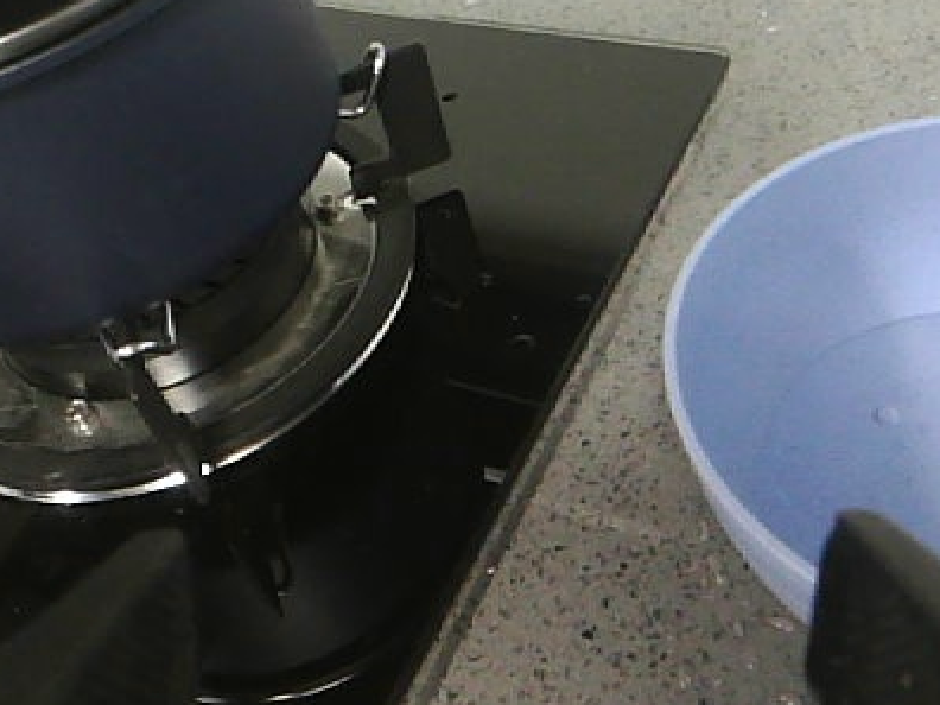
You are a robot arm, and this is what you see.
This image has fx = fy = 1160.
Q: does the pot at pixel 43,74 fall within 10 centimeters of gripper tips
A: No.
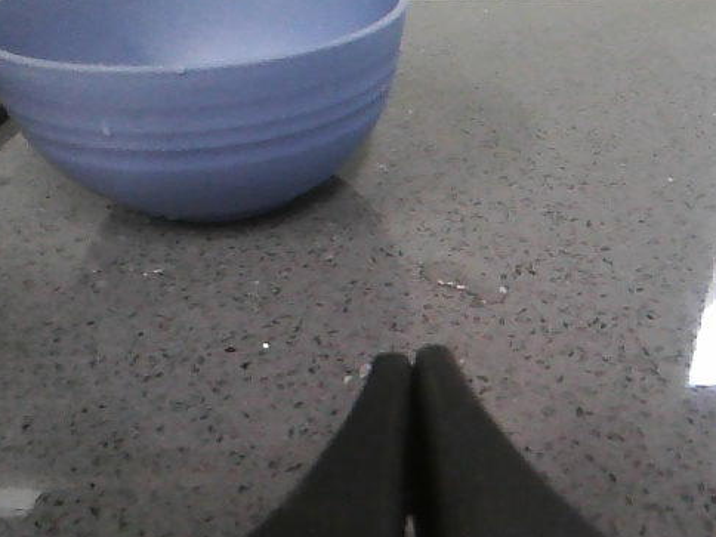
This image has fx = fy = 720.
Q: does the ribbed bowl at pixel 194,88 fall within 7 centimeters of gripper tips
A: No.
